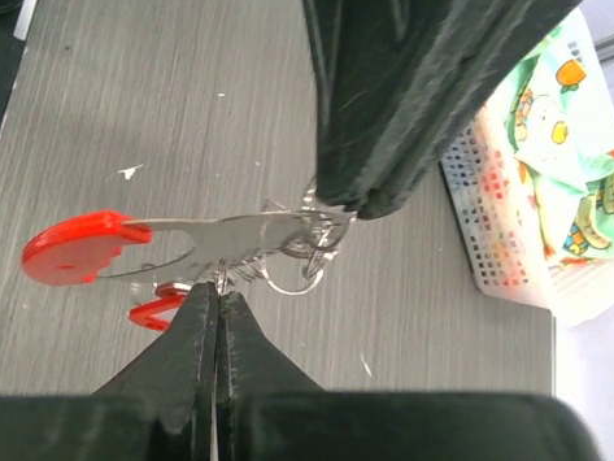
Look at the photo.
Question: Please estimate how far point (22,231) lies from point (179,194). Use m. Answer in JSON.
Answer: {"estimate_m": 0.131}

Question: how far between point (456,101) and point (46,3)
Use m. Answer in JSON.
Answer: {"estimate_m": 0.398}

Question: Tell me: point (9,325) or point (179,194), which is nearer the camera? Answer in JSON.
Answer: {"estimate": "point (9,325)"}

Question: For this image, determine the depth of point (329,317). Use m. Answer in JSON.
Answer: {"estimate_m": 0.538}

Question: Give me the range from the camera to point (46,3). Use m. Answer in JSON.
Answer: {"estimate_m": 0.407}

